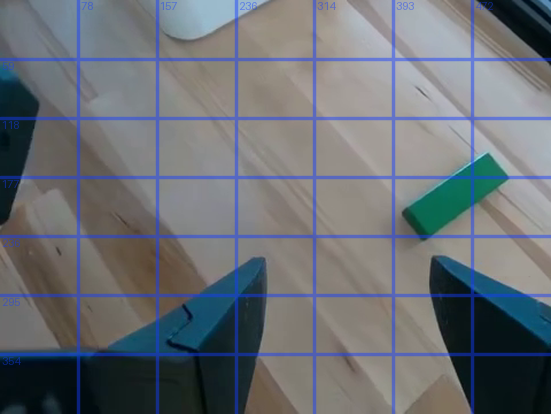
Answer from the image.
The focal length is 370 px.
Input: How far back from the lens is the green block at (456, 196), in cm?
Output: 24 cm
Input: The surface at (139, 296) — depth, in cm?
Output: 24 cm
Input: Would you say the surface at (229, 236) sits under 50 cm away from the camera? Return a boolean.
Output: True
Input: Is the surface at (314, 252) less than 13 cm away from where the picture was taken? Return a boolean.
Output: False
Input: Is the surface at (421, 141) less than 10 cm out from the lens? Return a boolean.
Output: False
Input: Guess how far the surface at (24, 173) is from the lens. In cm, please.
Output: 27 cm
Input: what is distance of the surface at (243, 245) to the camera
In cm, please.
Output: 25 cm
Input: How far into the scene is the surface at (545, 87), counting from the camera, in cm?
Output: 28 cm
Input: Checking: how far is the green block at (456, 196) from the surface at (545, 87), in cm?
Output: 14 cm
